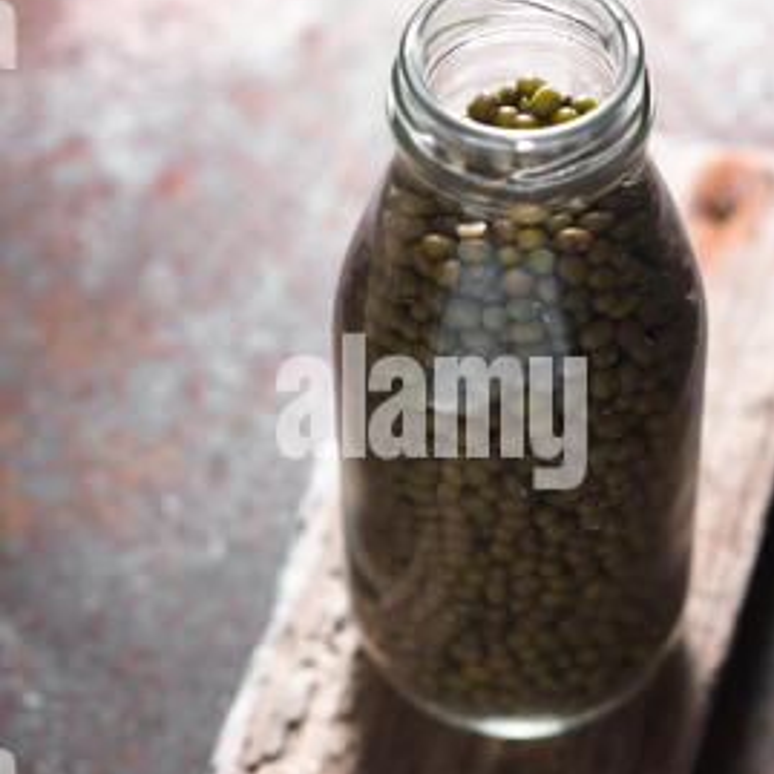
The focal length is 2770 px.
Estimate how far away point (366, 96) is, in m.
0.678
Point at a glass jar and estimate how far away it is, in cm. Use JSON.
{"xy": [530, 300], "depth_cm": 45.7}
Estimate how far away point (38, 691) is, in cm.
58.0
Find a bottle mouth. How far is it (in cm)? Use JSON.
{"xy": [504, 53], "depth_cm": 47.9}
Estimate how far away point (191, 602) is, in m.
0.593
